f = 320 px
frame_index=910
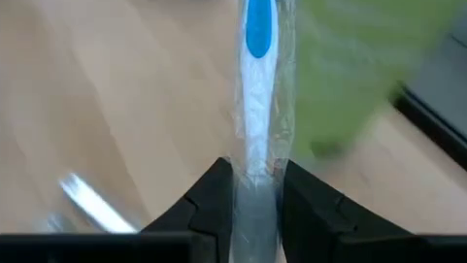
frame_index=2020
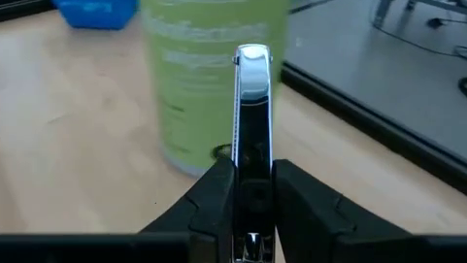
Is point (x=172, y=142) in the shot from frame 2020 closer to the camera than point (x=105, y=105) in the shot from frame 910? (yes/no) Yes
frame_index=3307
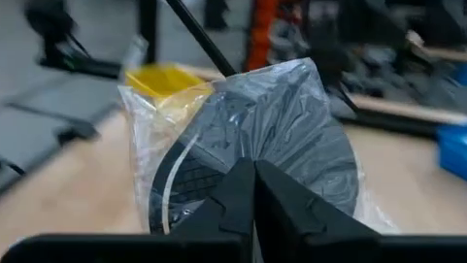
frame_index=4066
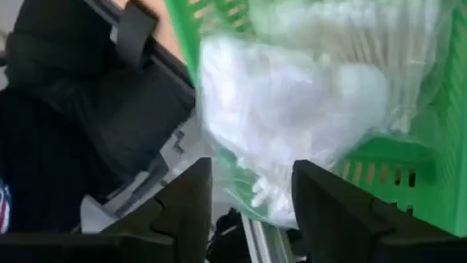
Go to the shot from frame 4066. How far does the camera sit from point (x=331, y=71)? 13.6 centimetres
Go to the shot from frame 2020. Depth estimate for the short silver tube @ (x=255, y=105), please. 9.8 centimetres
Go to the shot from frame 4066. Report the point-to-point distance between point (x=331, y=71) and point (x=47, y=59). 74.3 centimetres
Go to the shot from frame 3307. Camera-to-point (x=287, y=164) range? 12.4 centimetres
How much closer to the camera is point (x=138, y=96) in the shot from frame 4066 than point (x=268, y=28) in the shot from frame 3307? 179.8 centimetres
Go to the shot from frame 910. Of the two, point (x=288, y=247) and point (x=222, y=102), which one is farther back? Point (x=222, y=102)
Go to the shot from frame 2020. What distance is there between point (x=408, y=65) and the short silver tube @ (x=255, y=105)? 232.1 centimetres
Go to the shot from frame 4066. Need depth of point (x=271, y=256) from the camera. 18.8 centimetres
